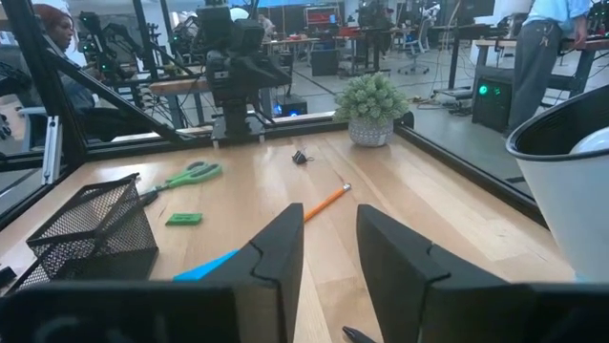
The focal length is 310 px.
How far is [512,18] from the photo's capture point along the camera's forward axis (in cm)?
272.8

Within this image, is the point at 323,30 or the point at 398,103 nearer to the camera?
the point at 398,103

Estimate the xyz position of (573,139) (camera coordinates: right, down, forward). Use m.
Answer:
(0.184, -0.022, 0.209)

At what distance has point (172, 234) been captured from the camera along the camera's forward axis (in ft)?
1.325

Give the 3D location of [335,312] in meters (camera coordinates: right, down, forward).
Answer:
(0.028, 0.127, 0.276)

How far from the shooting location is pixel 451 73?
3550mm

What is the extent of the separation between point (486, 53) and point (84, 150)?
3421 millimetres

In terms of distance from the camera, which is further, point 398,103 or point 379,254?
point 398,103

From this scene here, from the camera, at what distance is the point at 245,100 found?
707 millimetres

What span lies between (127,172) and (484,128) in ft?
9.990

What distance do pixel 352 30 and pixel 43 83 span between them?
3669 mm

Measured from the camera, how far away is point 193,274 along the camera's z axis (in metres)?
0.326

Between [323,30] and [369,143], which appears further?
[323,30]

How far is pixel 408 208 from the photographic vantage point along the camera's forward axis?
42.4cm

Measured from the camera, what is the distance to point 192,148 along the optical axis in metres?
0.720

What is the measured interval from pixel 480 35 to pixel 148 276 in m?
3.663

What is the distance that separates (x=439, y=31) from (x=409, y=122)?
3.494 metres

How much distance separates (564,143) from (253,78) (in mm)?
441

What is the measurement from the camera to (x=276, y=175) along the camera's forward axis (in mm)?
551

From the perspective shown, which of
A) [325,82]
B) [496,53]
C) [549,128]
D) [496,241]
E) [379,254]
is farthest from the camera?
[325,82]

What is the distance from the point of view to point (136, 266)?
1.117 ft

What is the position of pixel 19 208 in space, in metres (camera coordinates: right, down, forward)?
(-0.458, 0.060, 0.491)

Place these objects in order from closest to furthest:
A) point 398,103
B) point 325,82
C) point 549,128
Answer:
point 549,128 → point 398,103 → point 325,82
